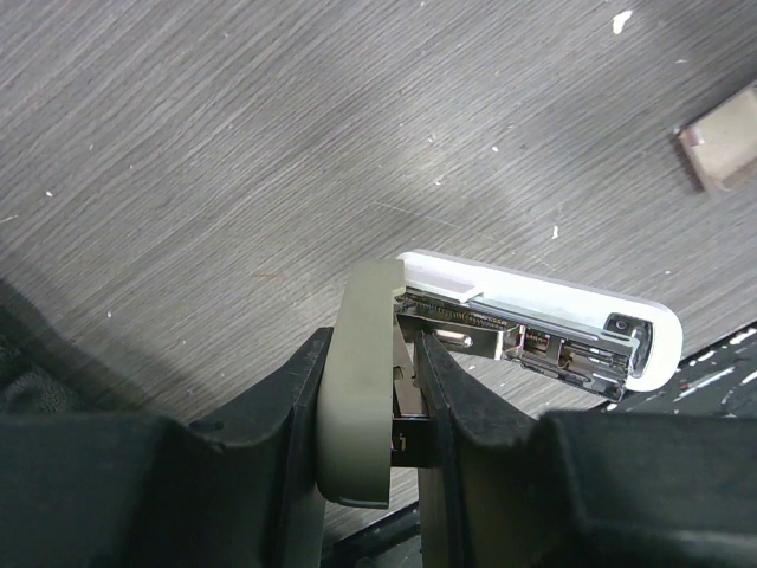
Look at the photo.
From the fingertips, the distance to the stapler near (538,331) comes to 5.2 cm.
